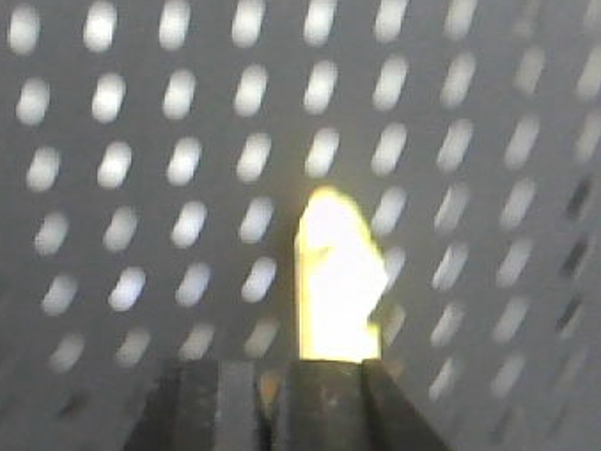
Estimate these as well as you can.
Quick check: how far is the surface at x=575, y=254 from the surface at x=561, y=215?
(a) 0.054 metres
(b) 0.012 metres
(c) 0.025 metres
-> b
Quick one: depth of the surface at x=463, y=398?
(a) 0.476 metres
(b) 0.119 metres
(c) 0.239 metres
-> c
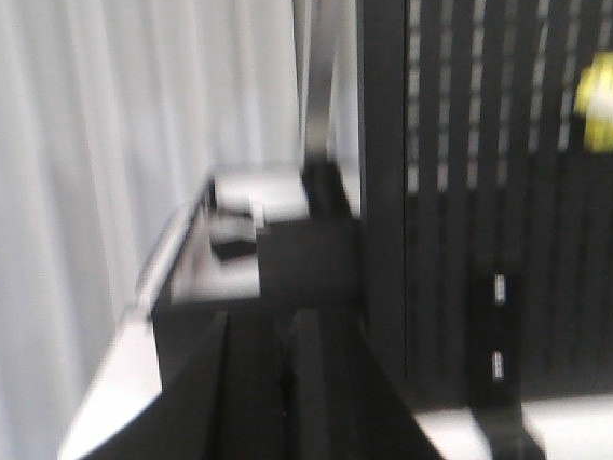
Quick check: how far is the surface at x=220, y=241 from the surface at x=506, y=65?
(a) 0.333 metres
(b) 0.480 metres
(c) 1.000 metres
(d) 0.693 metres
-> a
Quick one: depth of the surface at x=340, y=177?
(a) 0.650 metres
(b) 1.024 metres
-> a
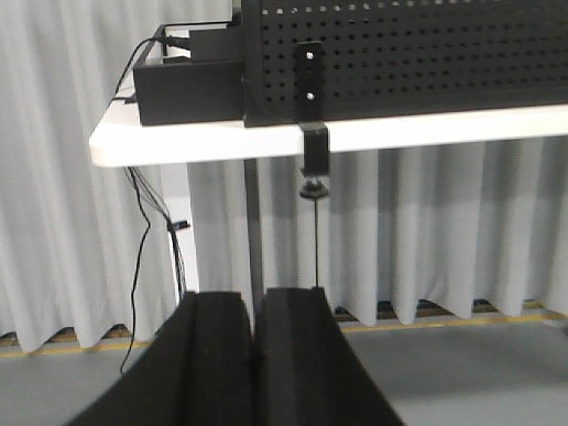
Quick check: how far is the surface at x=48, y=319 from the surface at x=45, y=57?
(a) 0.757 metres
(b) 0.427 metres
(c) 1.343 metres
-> a
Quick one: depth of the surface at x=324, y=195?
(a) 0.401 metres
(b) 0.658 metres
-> b
